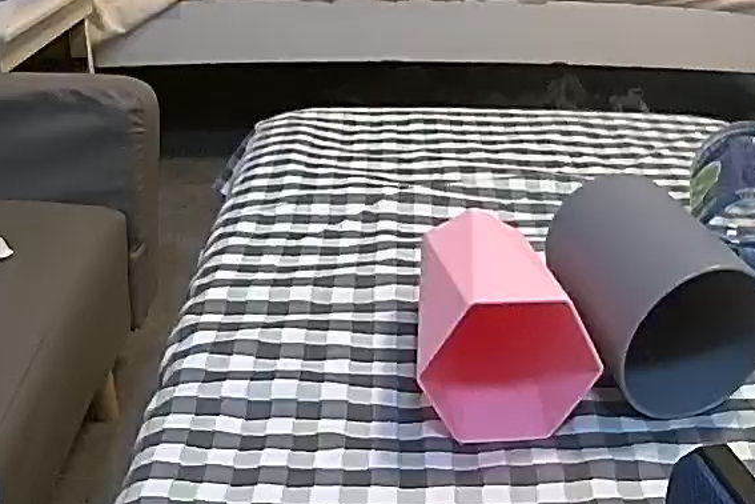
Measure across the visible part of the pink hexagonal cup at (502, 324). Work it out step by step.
True span ≈ 6.1 cm
Opposite edges: (417, 378), (561, 288)
Apparent span = √((561 − 417)² + (378 − 288)²) = 170 px
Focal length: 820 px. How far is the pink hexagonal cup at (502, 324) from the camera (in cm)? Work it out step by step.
Depth = focal length × true span / apparent span = 820 × 6.1 / 170 = 29.4 cm
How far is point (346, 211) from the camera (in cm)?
47.2
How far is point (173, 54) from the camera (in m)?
1.691
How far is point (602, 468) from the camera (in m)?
0.282
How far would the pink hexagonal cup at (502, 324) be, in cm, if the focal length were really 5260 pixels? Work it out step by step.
Depth = focal length × true span / apparent span = 5260 × 6.1 / 170 = 188.7 cm
